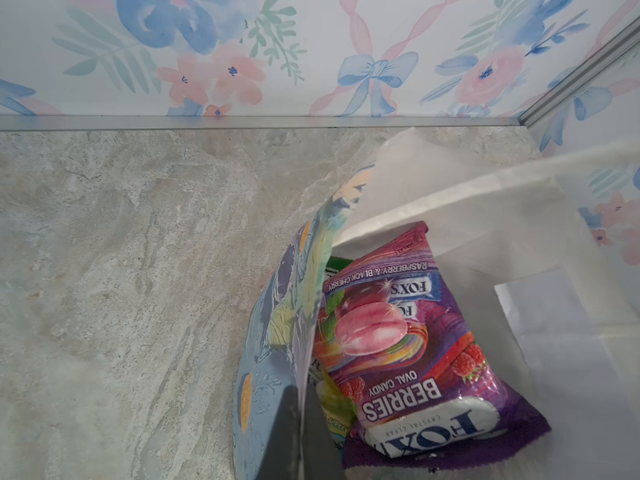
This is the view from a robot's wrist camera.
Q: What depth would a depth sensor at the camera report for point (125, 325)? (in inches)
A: It's 10.9 inches away.
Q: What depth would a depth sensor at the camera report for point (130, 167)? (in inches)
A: It's 13.4 inches away.
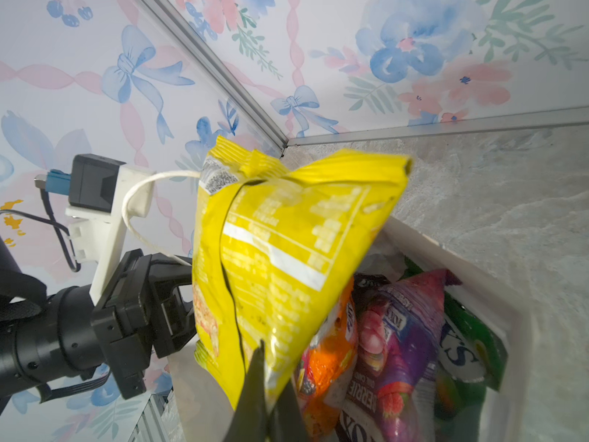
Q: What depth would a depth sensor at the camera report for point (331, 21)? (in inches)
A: It's 15.5 inches away.
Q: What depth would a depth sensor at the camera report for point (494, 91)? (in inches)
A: It's 15.4 inches away.
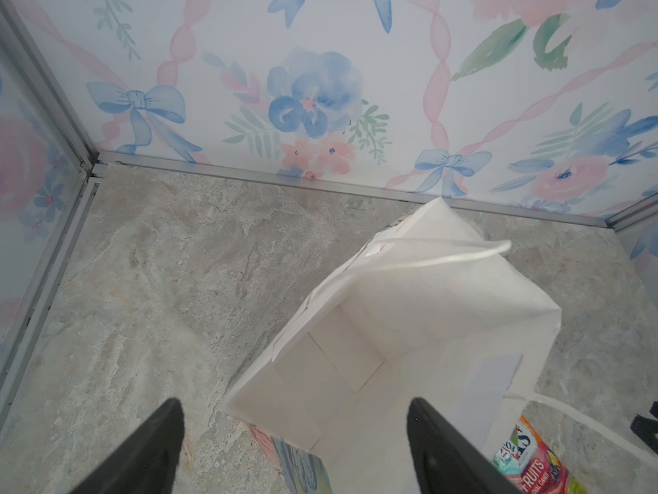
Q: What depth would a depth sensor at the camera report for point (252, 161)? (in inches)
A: It's 20.9 inches away.
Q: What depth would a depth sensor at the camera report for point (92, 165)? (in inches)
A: It's 18.2 inches away.
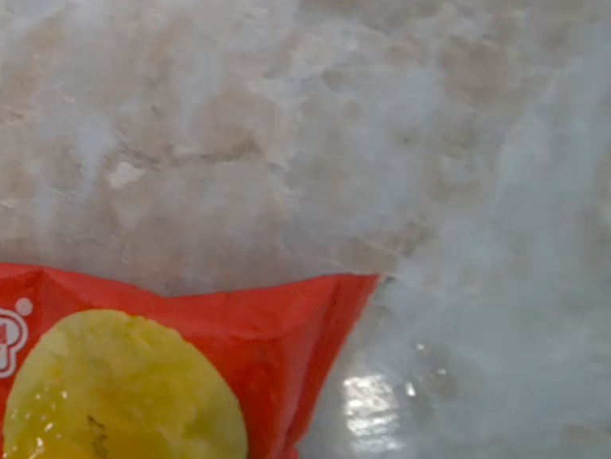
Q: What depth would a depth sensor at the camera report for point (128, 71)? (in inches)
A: It's 4.6 inches away.
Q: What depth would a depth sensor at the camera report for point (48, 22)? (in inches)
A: It's 4.4 inches away.
